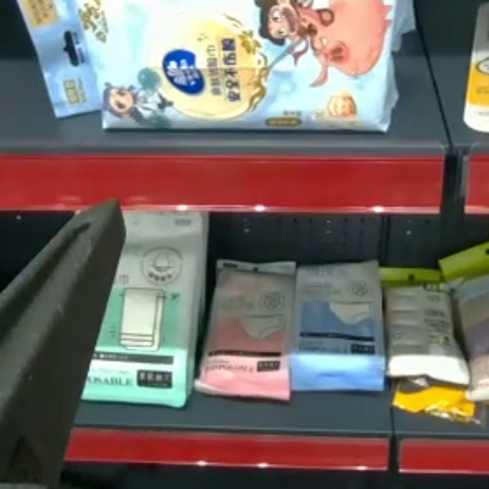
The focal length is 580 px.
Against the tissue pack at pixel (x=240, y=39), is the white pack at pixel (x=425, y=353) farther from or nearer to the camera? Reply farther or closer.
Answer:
farther
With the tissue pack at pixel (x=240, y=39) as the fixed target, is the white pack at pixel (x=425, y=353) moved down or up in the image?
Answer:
up
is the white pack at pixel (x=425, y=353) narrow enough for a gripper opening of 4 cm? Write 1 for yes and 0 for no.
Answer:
0
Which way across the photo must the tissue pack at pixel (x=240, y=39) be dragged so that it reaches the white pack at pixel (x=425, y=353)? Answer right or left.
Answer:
right
